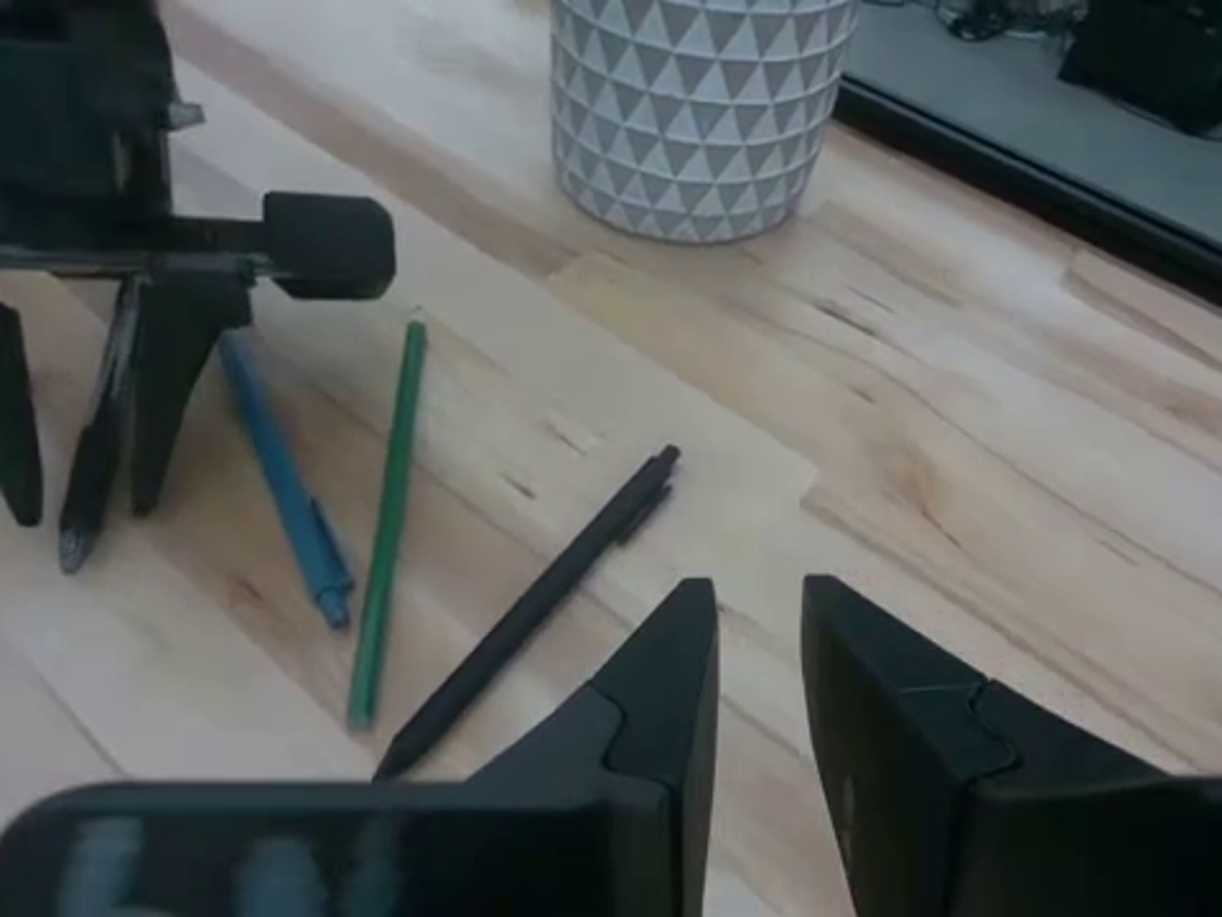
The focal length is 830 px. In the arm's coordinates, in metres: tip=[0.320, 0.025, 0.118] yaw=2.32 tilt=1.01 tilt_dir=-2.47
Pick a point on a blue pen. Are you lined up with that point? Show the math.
Blue pen: at (329, 582)
Going straight down, the gripper lands at: (649, 842)
Offset right in the picture ≈ -0.101 m
Offset up in the picture ≈ 0.072 m
Picture right, in the arm's axes = (cos(yaw), sin(yaw)) = (cos(2.32), sin(2.32)) = (-0.681, 0.732)
Picture up, in the arm's axes = (-sin(yaw), cos(yaw)) = (-0.732, -0.681)
Move = offset right · picture right + offset up · picture up = -0.101 · (-0.681, 0.732) + 0.072 · (-0.732, -0.681) = (0.016, -0.123) m
Target = tip + move = (0.320, 0.025) + (0.016, -0.123) = (0.336, -0.098) m
Length of the move = √(0.016² + (-0.123)²) = 0.124 m
Lined up (within 0.02 m)? 0.124 ≥ 0.02, so no
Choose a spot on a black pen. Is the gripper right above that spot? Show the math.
Black pen: at (645, 492)
Going straight down, the gripper lands at: (649, 842)
Offset right in the picture ≈ -0.005 m
Offset up in the picture ≈ 0.114 m
Picture right, in the arm's axes = (cos(yaw), sin(yaw)) = (cos(2.32), sin(2.32)) = (-0.681, 0.732)
Picture up, in the arm's axes = (-sin(yaw), cos(yaw)) = (-0.732, -0.681)
Move = offset right · picture right + offset up · picture up = -0.005 · (-0.681, 0.732) + 0.114 · (-0.732, -0.681) = (-0.080, -0.081) m
Target = tip + move = (0.320, 0.025) + (-0.080, -0.081) = (0.240, -0.056) m
Length of the move = √((-0.080)² + (-0.081)²) = 0.114 m
Lined up (within 0.02 m)? 0.114 ≥ 0.02, so no
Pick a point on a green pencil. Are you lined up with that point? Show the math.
Green pencil: at (398, 462)
Going straight down, the gripper lands at: (649, 842)
Offset right in the picture ≈ -0.091 m
Offset up in the picture ≈ 0.122 m
Picture right, in the arm's axes = (cos(yaw), sin(yaw)) = (cos(2.32), sin(2.32)) = (-0.681, 0.732)
Picture up, in the arm's axes = (-sin(yaw), cos(yaw)) = (-0.732, -0.681)
Move = offset right · picture right + offset up · picture up = -0.091 · (-0.681, 0.732) + 0.122 · (-0.732, -0.681) = (-0.027, -0.150) m
Target = tip + move = (0.320, 0.025) + (-0.027, -0.150) = (0.293, -0.125) m
Length of the move = √((-0.027)² + (-0.150)²) = 0.152 m
Lined up (within 0.02 m)? 0.152 ≥ 0.02, so no
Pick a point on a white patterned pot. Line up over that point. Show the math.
White patterned pot: at (696, 80)
Going straight down, the gripper lands at: (649, 842)
Offset right in the picture ≈ 0.004 m
Offset up in the picture ≈ 0.263 m
Picture right, in the arm's axes = (cos(yaw), sin(yaw)) = (cos(2.32), sin(2.32)) = (-0.681, 0.732)
Picture up, in the arm's axes = (-sin(yaw), cos(yaw)) = (-0.732, -0.681)
Move = offset right · picture right + offset up · picture up = 0.004 · (-0.681, 0.732) + 0.263 · (-0.732, -0.681) = (-0.195, -0.176) m
Target = tip + move = (0.320, 0.025) + (-0.195, -0.176) = (0.125, -0.151) m
Length of the move = √((-0.195)² + (-0.176)²) = 0.263 m
Lined up to begin with (within 0.02 m)? 0.263 ≥ 0.02, so no
